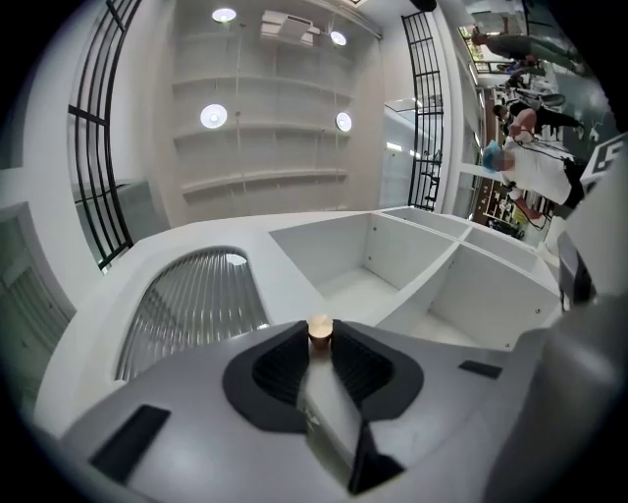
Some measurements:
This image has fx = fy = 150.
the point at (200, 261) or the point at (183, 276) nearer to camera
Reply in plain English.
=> It looks like the point at (183, 276) is nearer.
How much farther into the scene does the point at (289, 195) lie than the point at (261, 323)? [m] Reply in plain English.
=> Roughly 4.430 metres farther from the camera.
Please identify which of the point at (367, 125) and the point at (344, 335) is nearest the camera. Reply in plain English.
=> The point at (344, 335) is nearer the lens.
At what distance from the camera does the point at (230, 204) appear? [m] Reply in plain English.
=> I'd estimate 3.762 metres.
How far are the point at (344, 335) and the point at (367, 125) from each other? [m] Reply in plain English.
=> About 5.924 metres apart.
